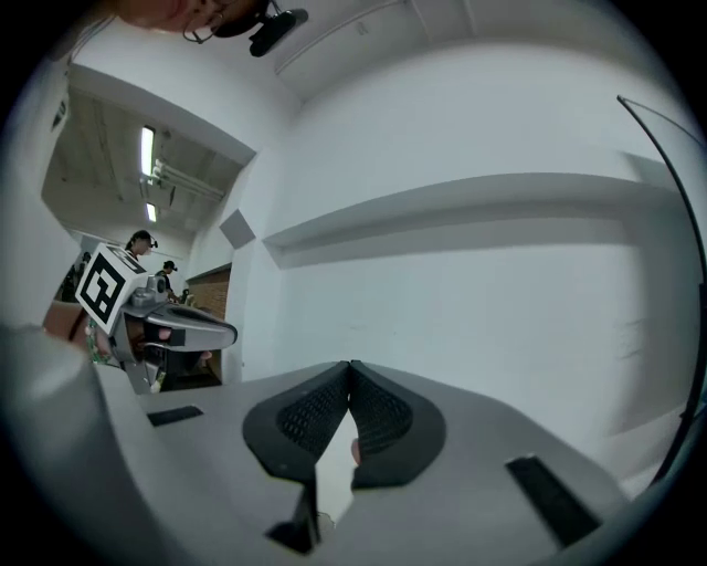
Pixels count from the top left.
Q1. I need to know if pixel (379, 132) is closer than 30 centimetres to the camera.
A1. No.

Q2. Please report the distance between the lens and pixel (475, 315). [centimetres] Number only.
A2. 44.0

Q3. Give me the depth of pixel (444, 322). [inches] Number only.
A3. 19.2

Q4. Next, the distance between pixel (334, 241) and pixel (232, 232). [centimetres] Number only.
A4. 75.9

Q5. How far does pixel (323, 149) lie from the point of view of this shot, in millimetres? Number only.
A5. 750

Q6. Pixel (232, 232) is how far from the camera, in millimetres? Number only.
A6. 960

